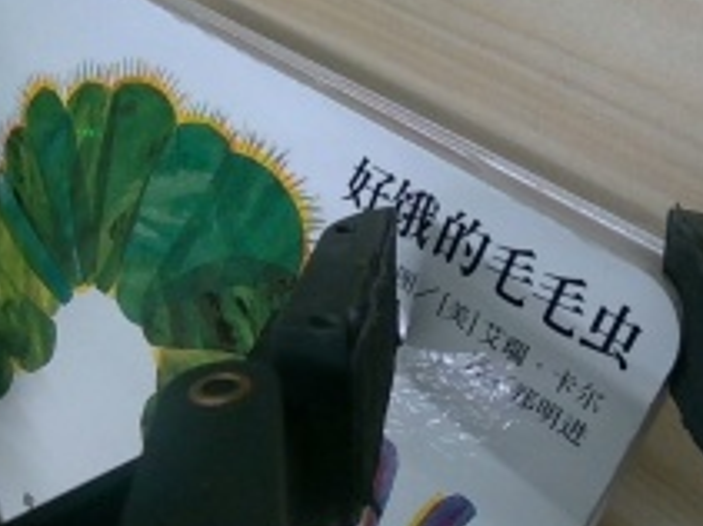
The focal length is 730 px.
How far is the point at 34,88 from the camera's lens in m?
0.184

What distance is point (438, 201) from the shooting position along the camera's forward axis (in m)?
0.110

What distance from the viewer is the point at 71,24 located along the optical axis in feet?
0.577

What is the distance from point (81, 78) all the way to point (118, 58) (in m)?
0.012

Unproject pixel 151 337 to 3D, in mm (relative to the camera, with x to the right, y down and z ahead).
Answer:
(-43, 16, 168)

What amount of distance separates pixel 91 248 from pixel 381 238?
0.104 metres

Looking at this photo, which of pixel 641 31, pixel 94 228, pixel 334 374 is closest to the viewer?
pixel 334 374

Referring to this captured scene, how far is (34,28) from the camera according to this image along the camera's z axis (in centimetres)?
18.2

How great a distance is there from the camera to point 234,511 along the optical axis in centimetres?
5.8

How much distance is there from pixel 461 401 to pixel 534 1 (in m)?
0.104

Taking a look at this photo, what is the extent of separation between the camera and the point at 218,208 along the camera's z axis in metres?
0.150

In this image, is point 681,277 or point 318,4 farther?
point 318,4

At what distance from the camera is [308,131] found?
13.2 centimetres

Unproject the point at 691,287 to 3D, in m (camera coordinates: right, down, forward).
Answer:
(0.042, 0.003, 0.085)

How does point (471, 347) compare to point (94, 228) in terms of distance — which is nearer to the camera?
point (471, 347)

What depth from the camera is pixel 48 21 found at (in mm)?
180

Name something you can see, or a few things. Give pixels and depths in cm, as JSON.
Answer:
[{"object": "book", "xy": [178, 231], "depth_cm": 15.9}]

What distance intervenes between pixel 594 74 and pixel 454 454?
0.305 ft
